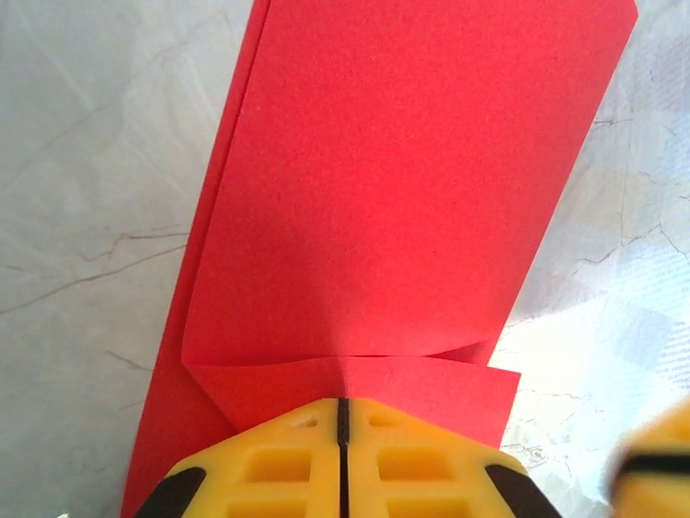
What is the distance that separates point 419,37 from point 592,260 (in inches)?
4.52

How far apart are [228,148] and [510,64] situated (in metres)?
0.064

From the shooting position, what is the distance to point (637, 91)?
0.417 ft

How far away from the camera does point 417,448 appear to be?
0.229 feet

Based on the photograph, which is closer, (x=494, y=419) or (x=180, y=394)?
(x=180, y=394)

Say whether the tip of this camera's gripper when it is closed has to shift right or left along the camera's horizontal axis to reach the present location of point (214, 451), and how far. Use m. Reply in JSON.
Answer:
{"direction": "left", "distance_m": 0.021}

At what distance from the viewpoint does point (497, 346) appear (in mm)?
128

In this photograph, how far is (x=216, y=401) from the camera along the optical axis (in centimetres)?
7.3

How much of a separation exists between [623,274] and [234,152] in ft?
0.577

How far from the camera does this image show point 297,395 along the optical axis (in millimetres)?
84

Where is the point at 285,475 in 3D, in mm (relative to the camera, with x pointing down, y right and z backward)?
(37, -9, -72)

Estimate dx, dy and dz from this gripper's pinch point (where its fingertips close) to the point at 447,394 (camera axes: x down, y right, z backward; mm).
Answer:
(2, 29, -24)

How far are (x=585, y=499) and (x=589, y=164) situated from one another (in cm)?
25.0

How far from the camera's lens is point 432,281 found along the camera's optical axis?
3.84 inches

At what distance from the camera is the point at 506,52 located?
0.284 feet

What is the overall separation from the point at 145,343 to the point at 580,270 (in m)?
0.141

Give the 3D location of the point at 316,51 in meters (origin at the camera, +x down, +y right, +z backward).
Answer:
(-0.031, -0.003, -0.063)

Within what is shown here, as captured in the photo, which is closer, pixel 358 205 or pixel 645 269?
pixel 358 205

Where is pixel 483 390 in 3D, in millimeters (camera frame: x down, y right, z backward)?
(39, 44, -128)

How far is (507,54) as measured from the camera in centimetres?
8.7

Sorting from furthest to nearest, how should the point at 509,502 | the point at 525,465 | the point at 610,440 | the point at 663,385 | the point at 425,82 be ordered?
the point at 663,385 → the point at 610,440 → the point at 525,465 → the point at 425,82 → the point at 509,502

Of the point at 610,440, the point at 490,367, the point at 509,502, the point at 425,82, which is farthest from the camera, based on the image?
the point at 610,440

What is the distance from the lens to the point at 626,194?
5.83 inches

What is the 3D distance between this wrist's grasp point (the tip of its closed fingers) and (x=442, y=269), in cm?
4.1

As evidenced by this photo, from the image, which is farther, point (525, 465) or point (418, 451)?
point (525, 465)

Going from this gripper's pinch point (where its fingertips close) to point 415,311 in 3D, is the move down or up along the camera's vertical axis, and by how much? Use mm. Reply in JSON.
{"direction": "up", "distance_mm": 23}
